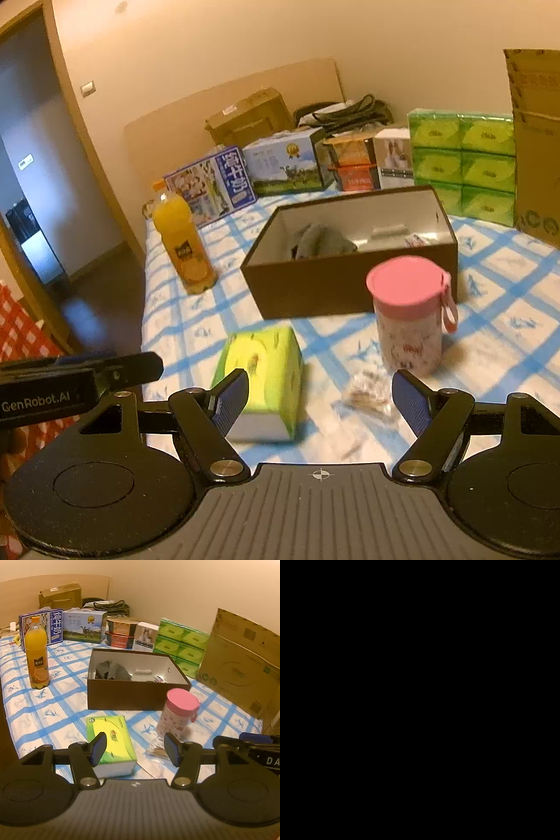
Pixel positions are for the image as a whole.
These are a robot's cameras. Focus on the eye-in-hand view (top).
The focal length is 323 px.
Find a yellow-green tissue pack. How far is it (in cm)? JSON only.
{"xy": [265, 379], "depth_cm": 36.3}
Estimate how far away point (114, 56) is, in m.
1.134
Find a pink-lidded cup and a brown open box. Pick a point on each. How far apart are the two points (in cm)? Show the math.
Pink-lidded cup: at (410, 319), depth ≈ 34.9 cm
Brown open box: at (348, 280), depth ≈ 49.3 cm
Difference across the image ≈ 7.7 cm
Depth difference = 49.3 − 34.9 = 14.4 cm
Straight-line distance = √(difference across the image² + depth difference²) = √(7.7² + 14.4²) = 16.3 cm
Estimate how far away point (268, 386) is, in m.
0.355
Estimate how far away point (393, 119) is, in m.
1.540
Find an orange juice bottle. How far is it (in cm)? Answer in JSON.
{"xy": [184, 246], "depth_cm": 65.5}
